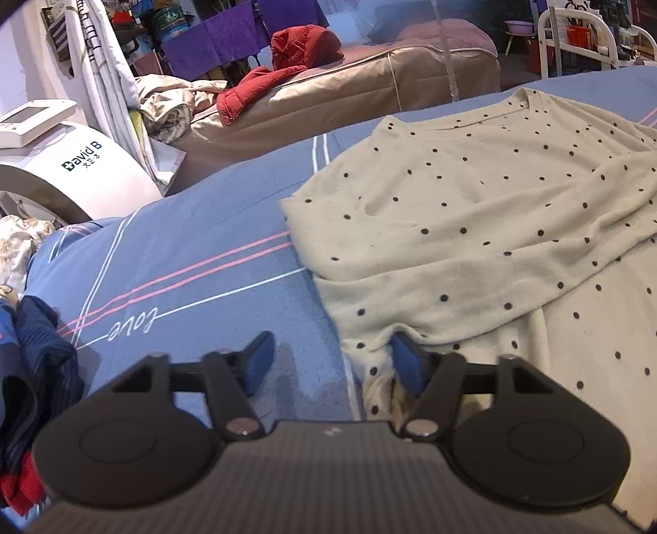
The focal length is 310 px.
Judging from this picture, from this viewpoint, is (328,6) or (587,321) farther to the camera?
(328,6)

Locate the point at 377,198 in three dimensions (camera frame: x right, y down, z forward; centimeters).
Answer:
(3.5, -5.3, 23.2)

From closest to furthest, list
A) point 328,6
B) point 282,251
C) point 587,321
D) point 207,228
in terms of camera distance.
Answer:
1. point 587,321
2. point 282,251
3. point 207,228
4. point 328,6

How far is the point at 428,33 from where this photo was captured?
0.865m

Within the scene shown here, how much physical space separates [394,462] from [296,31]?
1224 mm

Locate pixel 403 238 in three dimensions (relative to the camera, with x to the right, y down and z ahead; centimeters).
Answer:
(4.3, -1.7, 18.3)

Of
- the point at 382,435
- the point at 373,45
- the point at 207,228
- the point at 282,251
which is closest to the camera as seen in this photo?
the point at 382,435

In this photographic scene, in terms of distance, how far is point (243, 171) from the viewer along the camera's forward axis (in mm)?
352

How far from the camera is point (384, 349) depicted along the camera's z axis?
14.3cm

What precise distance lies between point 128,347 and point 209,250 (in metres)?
0.116

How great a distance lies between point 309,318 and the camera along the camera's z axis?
183mm

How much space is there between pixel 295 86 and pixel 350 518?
1022mm

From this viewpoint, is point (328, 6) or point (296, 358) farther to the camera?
point (328, 6)

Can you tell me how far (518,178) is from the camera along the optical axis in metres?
0.205

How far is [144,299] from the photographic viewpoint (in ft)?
0.813

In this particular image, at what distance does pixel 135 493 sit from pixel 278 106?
1.001m

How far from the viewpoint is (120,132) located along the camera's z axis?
775 millimetres

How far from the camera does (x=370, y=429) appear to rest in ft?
0.198

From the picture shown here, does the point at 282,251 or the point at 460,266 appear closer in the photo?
the point at 460,266

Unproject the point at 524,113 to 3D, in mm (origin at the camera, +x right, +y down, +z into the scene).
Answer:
(215, -172, 264)

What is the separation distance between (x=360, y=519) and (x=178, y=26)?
2641mm

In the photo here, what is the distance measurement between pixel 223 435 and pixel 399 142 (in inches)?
11.17

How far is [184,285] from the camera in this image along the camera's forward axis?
24.4 centimetres
